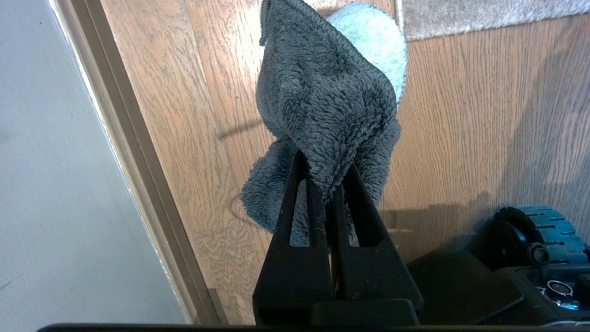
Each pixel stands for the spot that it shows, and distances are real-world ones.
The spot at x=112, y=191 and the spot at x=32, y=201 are twelve centimetres apart.
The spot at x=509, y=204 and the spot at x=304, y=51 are fifty-six centimetres apart.
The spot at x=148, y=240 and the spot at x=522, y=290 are fifty-one centimetres apart.
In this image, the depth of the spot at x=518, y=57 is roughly forty-three centimetres.
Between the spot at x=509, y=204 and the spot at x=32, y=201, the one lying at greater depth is the spot at x=509, y=204.
